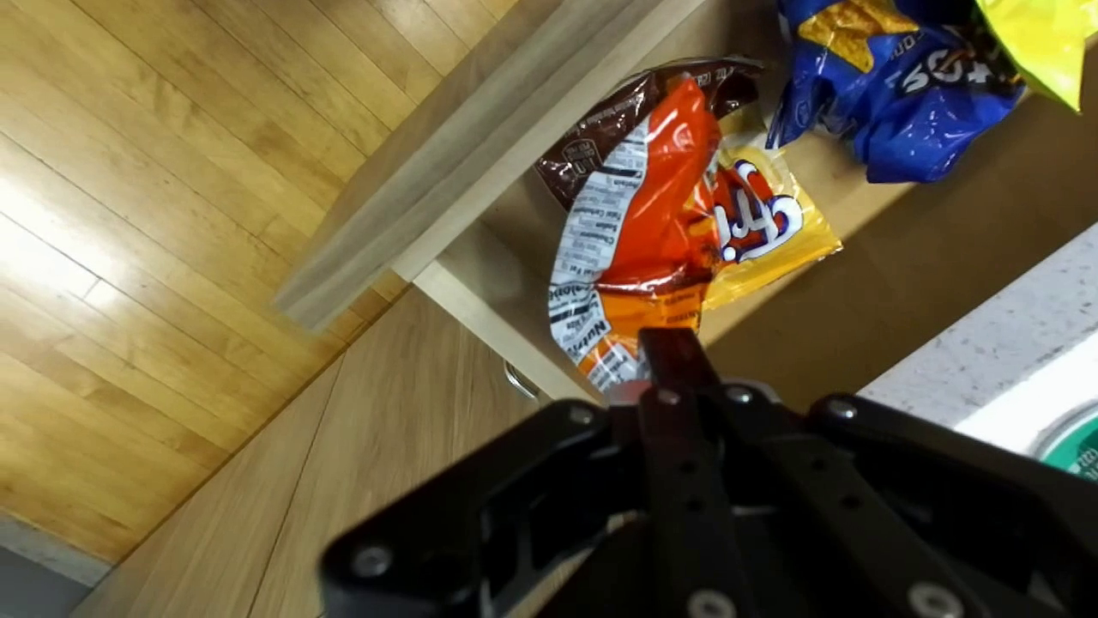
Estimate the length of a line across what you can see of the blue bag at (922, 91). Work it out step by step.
True size ≈ 9.2 cm
Endpoints: (781, 91), (1026, 91)
Apparent size = 1026 − 781 = 245 px
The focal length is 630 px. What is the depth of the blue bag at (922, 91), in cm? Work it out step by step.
Distance from the camera = focal length × true size / apparent size = 630 × 9.2 / 245 = 23.7 cm
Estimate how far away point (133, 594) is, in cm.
96.4
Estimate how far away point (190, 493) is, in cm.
123.2
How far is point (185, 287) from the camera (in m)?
1.047
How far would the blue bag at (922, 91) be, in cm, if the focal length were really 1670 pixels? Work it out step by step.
Distance from the camera = focal length × true size / apparent size = 1670 × 9.2 / 245 = 62.7 cm
